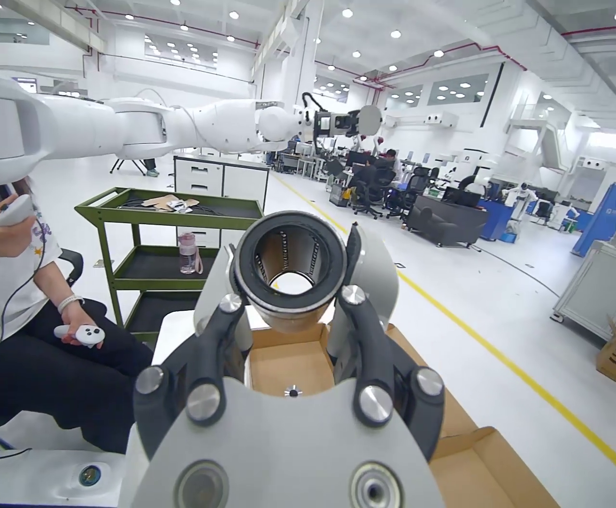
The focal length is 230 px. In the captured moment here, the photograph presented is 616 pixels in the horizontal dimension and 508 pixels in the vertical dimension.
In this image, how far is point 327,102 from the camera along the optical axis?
6.006 m

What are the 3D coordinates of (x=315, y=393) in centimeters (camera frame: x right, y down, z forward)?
(3.4, 34.2, 50.9)

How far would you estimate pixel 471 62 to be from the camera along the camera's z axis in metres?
4.944

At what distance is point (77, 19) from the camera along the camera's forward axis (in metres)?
4.669

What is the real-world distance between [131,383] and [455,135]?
7078 mm

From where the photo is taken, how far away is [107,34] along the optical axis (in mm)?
5278

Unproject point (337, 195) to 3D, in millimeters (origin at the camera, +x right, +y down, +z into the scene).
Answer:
(722, -922, 4494)

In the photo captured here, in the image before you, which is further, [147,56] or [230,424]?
[147,56]

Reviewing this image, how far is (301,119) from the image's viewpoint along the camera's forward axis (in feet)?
1.694

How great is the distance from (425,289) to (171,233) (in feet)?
8.611

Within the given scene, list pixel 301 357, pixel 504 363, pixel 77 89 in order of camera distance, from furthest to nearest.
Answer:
pixel 77 89 → pixel 504 363 → pixel 301 357

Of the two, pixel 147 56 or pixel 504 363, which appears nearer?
pixel 504 363

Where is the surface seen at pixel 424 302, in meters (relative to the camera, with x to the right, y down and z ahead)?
(1.056, 0.512, 1.909)

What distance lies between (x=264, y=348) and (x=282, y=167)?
6125 mm

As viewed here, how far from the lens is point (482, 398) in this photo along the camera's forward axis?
1.152m

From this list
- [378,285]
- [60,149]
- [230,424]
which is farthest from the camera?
[60,149]

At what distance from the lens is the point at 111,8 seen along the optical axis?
190.37 inches

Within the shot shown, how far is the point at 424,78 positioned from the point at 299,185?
4.462 m

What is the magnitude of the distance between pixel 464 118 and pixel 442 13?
2725 mm

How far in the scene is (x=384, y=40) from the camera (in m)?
4.907

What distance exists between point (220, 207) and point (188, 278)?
0.391 metres

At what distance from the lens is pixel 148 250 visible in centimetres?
126.1
